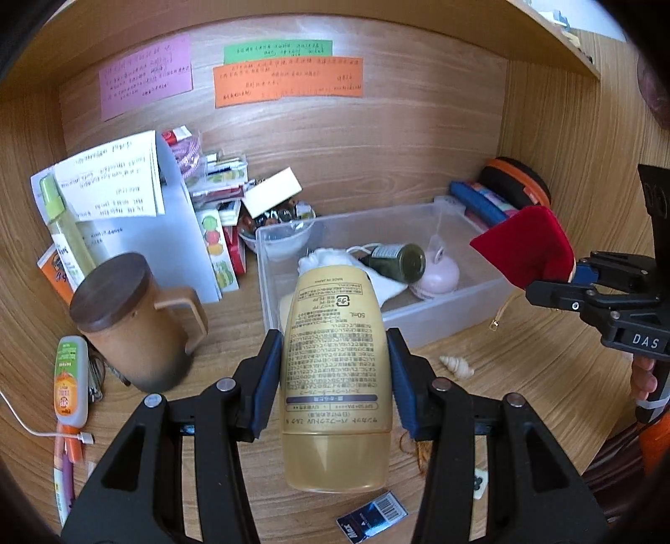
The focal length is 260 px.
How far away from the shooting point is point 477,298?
0.695 feet

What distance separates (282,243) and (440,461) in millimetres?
286

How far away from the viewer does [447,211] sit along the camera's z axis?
1.068 ft

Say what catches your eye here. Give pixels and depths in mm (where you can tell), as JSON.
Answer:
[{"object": "black packet", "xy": [371, 521]}, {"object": "gold tube", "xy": [335, 368], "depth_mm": 91}, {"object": "clear bin", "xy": [444, 312]}]

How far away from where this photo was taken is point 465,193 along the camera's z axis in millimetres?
415

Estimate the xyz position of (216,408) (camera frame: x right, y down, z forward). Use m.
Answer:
(-0.035, 0.041, 0.062)

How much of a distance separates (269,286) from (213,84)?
10.96 inches

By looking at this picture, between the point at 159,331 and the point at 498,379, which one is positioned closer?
the point at 159,331

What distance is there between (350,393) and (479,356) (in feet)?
0.691

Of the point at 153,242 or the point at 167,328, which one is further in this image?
the point at 153,242

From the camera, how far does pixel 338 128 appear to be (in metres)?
0.340

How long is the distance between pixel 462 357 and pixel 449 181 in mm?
359

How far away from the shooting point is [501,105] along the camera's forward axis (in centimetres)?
35.8

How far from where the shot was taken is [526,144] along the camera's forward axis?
344mm

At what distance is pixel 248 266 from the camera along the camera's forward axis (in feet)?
1.131

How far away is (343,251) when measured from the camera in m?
0.290

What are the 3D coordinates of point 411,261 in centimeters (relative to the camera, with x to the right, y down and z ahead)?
(8.0, -0.9, 25.7)

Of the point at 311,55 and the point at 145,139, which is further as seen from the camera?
the point at 311,55
